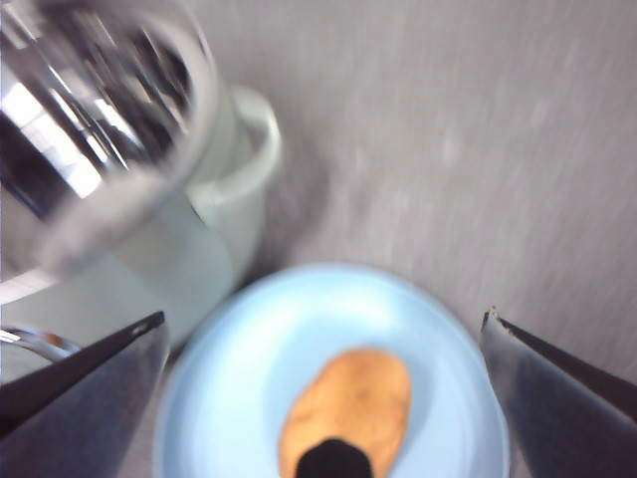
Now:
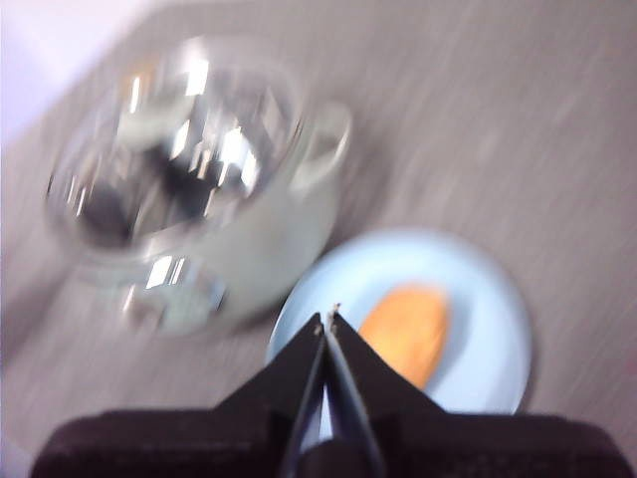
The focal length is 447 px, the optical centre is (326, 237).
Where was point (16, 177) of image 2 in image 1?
out of view
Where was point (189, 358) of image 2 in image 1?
hidden
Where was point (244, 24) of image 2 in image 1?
out of view
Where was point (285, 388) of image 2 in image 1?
on the gripper
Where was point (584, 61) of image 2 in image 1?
[556, 59]
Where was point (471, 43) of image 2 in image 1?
[426, 20]
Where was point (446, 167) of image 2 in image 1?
[396, 179]
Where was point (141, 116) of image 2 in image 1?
out of view
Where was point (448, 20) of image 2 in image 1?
out of view
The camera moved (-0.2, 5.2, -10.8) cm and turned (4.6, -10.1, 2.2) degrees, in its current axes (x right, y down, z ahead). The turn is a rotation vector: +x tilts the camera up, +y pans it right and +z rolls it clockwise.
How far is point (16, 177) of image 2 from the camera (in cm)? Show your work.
Same point in image 1: out of view, so can't triangulate
Estimated depth ~ 70.5 cm
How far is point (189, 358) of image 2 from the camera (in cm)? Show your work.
Same point in image 1: hidden, so can't triangulate
Estimated depth ~ 42.2 cm
